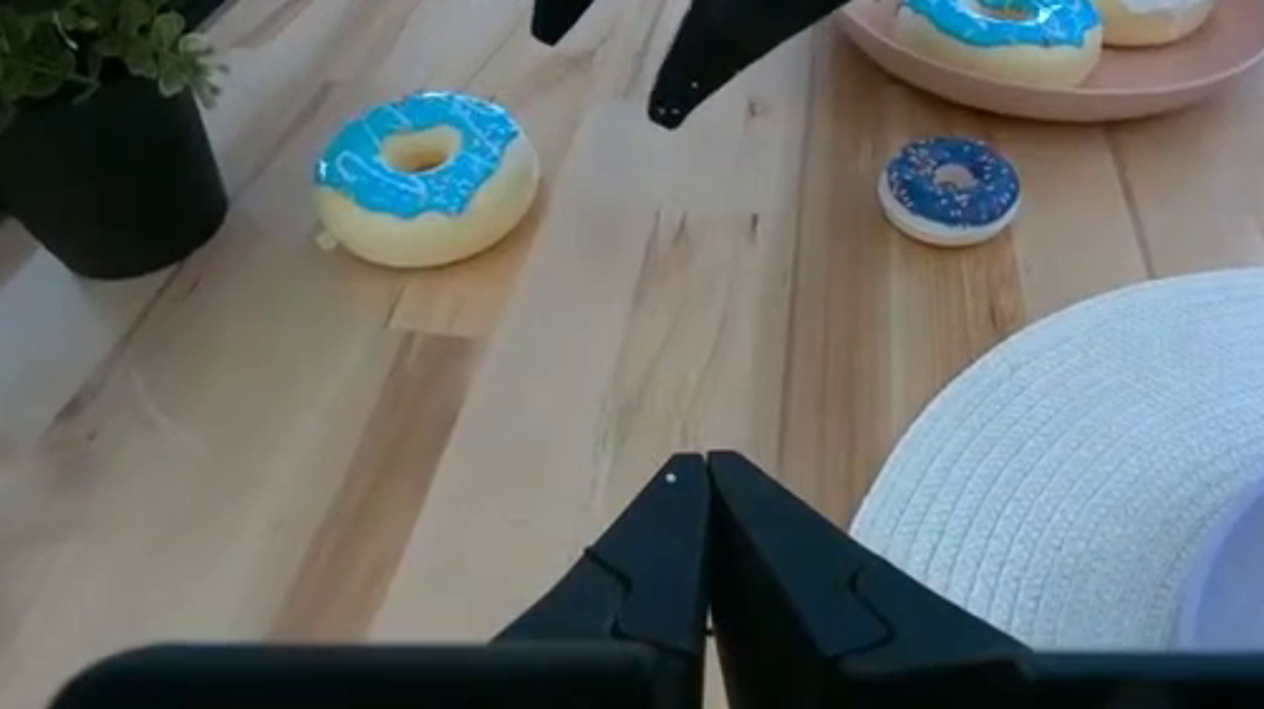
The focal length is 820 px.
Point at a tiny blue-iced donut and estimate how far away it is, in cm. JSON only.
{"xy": [947, 187], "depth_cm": 28.9}
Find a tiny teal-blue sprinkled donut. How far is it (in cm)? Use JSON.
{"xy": [397, 193], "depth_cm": 28.0}
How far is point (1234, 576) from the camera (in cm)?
18.6
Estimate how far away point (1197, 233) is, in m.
0.289
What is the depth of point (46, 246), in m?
0.293
